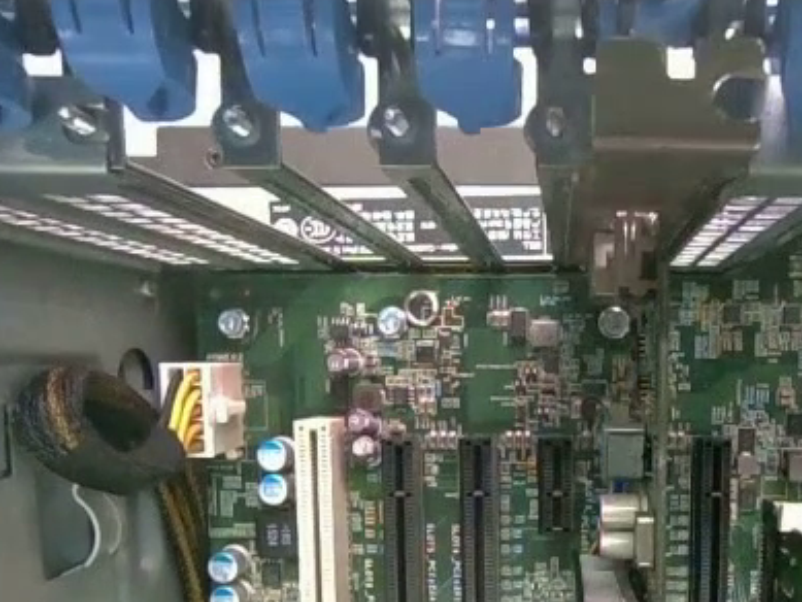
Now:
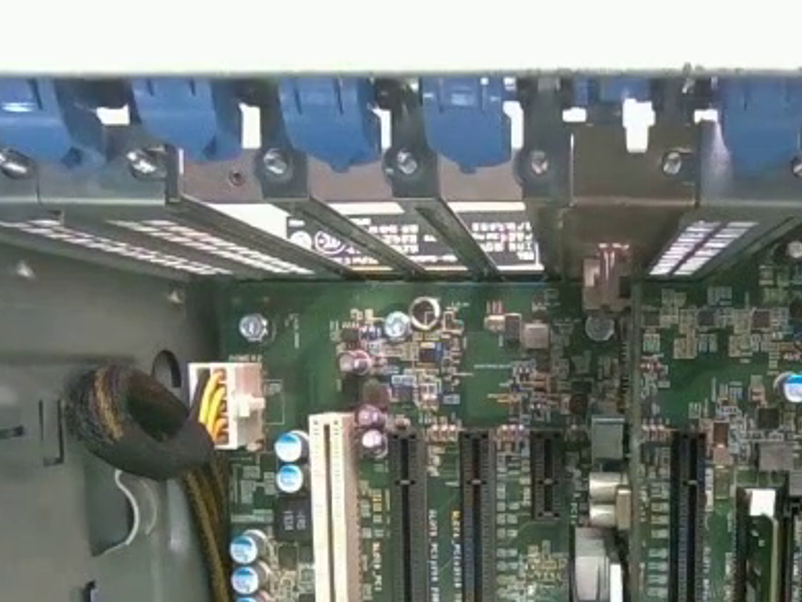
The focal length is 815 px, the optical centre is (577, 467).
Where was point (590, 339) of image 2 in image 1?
[603, 336]
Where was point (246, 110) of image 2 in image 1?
[201, 58]
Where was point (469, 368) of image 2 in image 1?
[469, 368]
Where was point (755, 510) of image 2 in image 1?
[786, 525]
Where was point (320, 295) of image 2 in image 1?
[307, 288]
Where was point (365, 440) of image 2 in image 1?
[356, 447]
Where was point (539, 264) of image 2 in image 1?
[547, 254]
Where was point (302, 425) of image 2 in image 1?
[286, 431]
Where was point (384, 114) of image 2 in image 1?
[369, 62]
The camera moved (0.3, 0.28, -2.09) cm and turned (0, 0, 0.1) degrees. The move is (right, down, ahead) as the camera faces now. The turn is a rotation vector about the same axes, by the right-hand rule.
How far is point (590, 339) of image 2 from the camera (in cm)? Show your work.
In image 1: (603, 336)
Lens distortion: small
With the camera's turn undone = (603, 336) rotated by (0, 0, -0.1) degrees = (603, 336)
Shift in x = 603 - 590 = 13 px
Pixels from centre = 603 - 577 = 26 px
Depth = (focal length * move right - pixels from centre * move ahead) / shift = (815 * 0.3 - 26 * (-2.09)) / 13 = (244.5 - (-54.34)) / 13 = 298.84 / 13 = 23.0 cm
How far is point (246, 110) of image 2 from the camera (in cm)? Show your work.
In image 1: (201, 58)
Lens distortion: small
With the camera's turn undone = (201, 58) rotated by (0, 0, -0.1) degrees = (200, 59)
Shift in y = 59 - 110 = -51 px
Pixels from centre = 59 - 467 = -408 px
Depth = (focal length * move down - pixels from centre * move ahead) / shift = (815 * 0.28 - (-408) * (-2.09)) / (-51) = (228.2 - 852.72) / (-51) = -624.52 / (-51) = 12.2 cm
